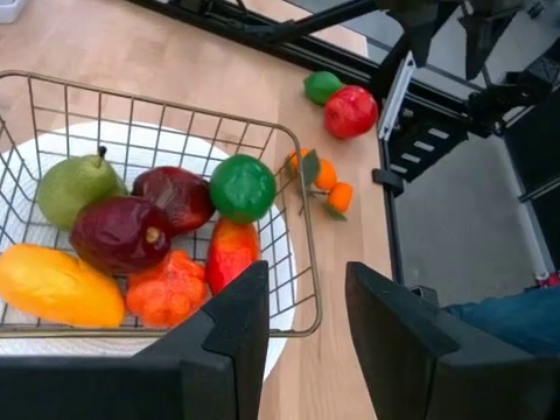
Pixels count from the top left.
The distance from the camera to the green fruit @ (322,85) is 61.5 cm.
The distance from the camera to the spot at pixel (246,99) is 58.2 cm.
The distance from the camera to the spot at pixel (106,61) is 51.3 cm.
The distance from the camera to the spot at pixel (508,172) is 244.2 cm.
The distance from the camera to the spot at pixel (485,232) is 206.0 cm.
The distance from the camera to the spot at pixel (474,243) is 197.8 cm.
